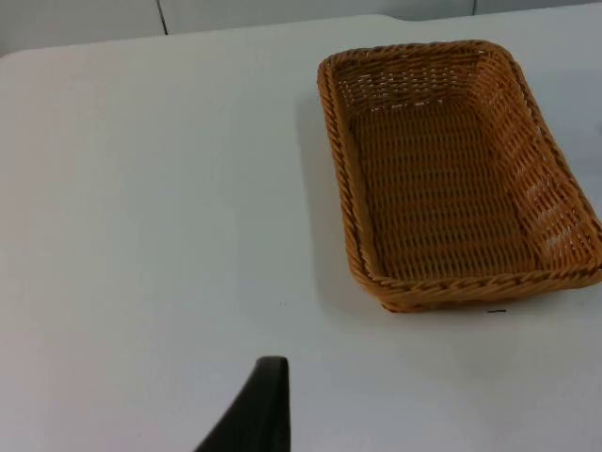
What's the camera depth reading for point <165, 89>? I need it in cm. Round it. 66 cm
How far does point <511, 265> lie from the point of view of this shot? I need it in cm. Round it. 47 cm
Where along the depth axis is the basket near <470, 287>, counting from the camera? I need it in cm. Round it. 40 cm
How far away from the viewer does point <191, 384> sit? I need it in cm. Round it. 43 cm
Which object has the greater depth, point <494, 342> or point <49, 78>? Point <49, 78>
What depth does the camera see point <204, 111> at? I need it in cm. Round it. 63 cm
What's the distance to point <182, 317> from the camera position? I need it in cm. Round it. 46 cm
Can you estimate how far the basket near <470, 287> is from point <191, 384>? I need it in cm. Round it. 21 cm
